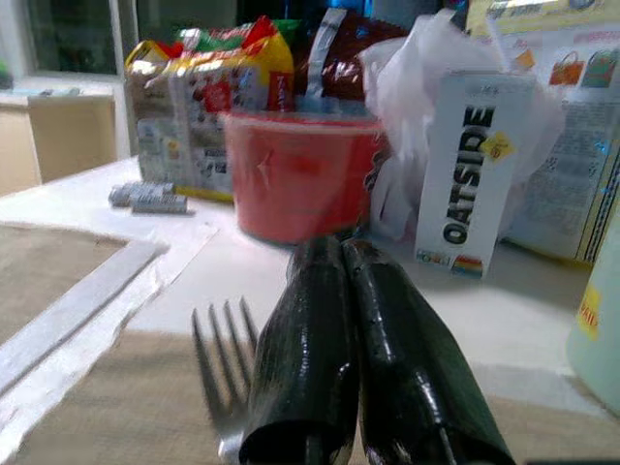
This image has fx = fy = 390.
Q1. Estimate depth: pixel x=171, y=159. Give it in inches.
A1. 14.6 in from the camera.

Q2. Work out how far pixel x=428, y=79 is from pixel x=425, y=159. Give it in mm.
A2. Around 45 mm, point to point.

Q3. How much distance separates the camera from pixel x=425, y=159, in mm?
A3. Approximately 233 mm.

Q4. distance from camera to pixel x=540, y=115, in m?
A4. 0.221 m from the camera.

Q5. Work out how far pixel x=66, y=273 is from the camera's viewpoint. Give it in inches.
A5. About 8.4 in from the camera.

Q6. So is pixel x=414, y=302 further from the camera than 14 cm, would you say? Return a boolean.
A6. False

